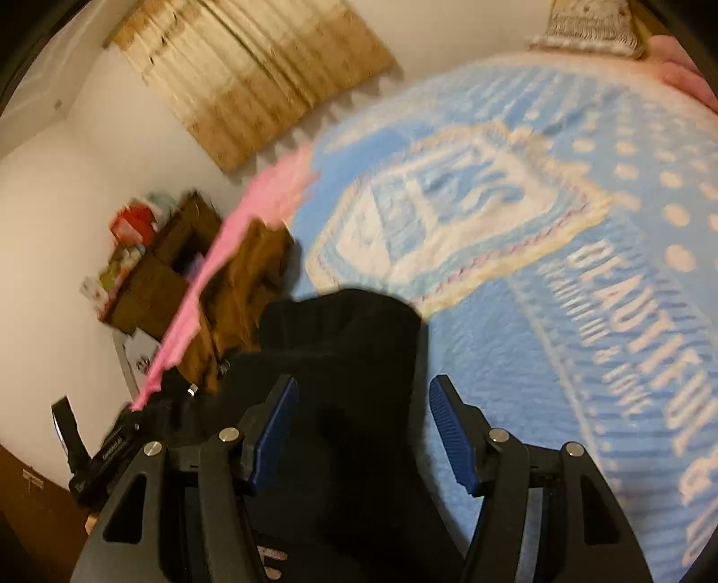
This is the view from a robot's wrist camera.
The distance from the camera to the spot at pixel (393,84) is 145.6 cm.
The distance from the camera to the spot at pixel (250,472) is 6.0 cm.
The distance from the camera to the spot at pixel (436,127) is 42.7 cm.
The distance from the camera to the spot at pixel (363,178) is 43.5 cm.
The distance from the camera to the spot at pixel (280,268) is 37.1 cm.
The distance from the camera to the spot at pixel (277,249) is 35.5 cm.
